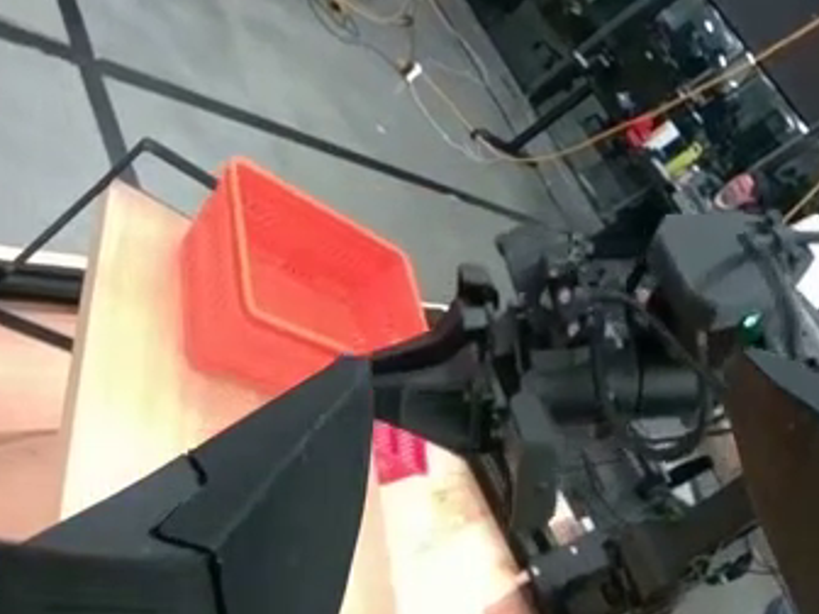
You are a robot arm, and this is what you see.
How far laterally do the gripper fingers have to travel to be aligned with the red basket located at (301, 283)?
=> 0.130 metres left.
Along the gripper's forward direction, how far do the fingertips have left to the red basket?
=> 0.394 metres.
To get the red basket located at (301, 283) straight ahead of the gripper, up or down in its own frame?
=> Down.
